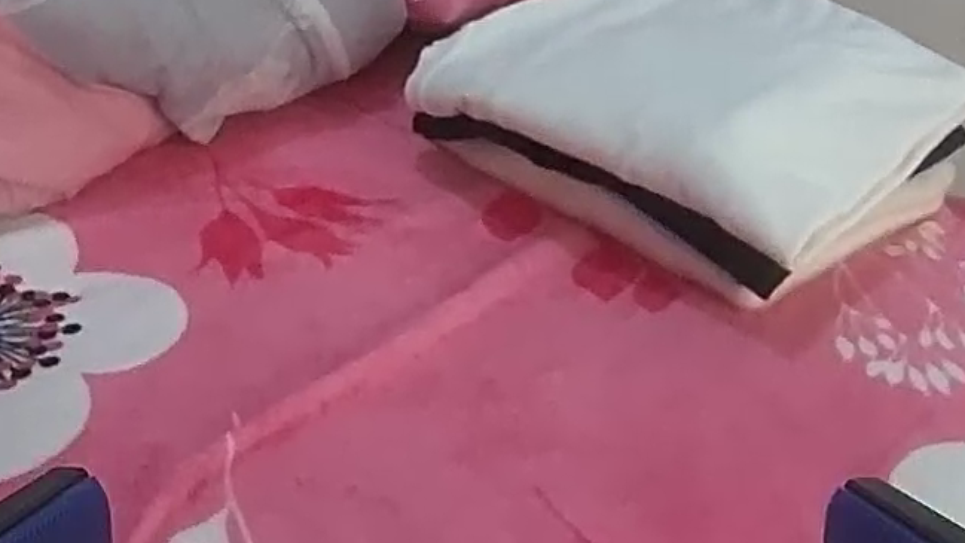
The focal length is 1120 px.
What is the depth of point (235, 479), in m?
0.459
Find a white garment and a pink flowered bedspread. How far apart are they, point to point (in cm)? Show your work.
White garment: pixel (698, 78), depth ≈ 63.0 cm
Pink flowered bedspread: pixel (466, 502), depth ≈ 45.5 cm
Difference across the image ≈ 24.0 cm
Depth difference = 63.0 − 45.5 = 17.5 cm
Total distance = √(difference across the image² + depth difference²) = √(24.0² + 17.5²) = 29.7 cm
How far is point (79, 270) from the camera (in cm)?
60.7
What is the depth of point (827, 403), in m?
0.519
